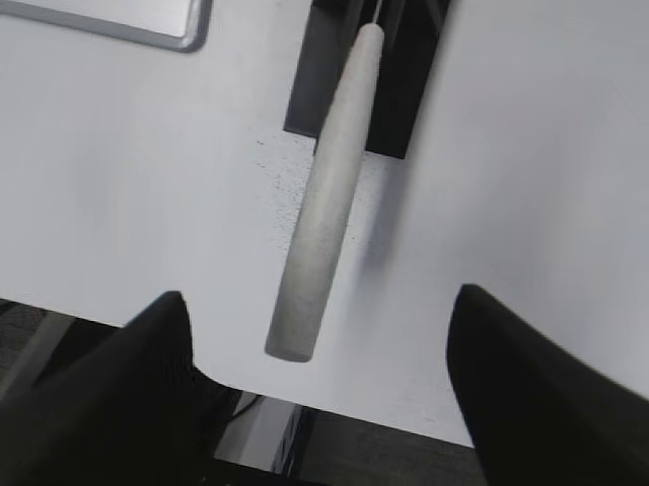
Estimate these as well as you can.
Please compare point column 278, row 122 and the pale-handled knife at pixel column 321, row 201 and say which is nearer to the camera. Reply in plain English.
Looking at point column 278, row 122 and the pale-handled knife at pixel column 321, row 201, the camera sits closer to the pale-handled knife at pixel column 321, row 201.

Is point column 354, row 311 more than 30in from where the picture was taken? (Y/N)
N

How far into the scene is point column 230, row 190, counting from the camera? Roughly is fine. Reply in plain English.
The camera is separated from point column 230, row 190 by 13in.

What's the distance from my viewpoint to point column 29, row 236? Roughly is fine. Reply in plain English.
Point column 29, row 236 sits 13in from the camera.

